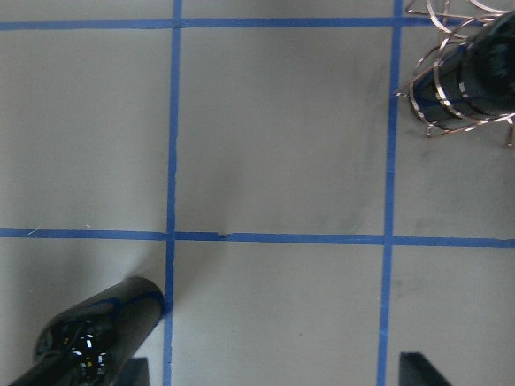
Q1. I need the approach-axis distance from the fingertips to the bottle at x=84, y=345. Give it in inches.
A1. 5.5 in.

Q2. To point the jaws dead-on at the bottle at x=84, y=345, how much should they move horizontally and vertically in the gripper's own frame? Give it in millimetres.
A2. Left: 129 mm, down: 54 mm.

